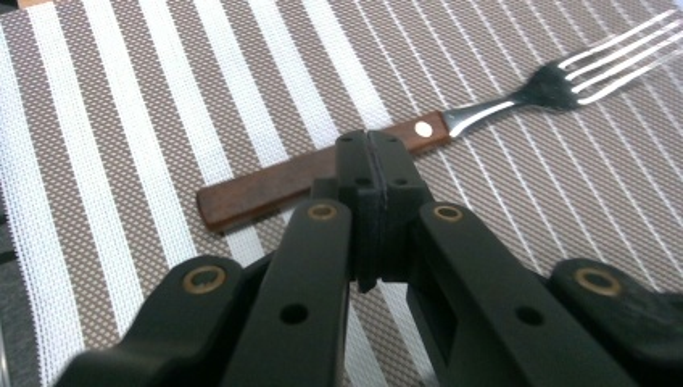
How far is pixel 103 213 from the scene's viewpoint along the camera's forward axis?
126 millimetres

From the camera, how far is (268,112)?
5.53 inches

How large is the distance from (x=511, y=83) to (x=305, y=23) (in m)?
0.09

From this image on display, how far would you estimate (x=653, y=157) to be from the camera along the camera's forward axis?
145 millimetres

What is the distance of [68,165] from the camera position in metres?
0.13

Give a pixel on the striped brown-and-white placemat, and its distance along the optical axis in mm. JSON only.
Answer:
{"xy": [121, 145], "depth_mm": 133}

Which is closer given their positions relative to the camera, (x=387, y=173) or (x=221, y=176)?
(x=387, y=173)

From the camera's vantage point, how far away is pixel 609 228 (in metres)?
0.14

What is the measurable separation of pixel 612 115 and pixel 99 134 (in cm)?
21.1

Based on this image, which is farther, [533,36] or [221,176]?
[533,36]

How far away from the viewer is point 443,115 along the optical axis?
0.14 m

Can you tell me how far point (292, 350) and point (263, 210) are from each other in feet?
0.26

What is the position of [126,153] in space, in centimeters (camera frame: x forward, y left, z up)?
(13.3, 8.2, 1.5)

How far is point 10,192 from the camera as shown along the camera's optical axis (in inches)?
4.96

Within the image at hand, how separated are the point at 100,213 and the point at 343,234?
104 millimetres

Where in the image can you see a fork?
(403, 137)

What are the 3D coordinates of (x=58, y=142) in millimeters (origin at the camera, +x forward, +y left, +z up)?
(132, 108, 19)

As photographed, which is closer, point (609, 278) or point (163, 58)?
point (609, 278)

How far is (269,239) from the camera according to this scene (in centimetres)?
12.7
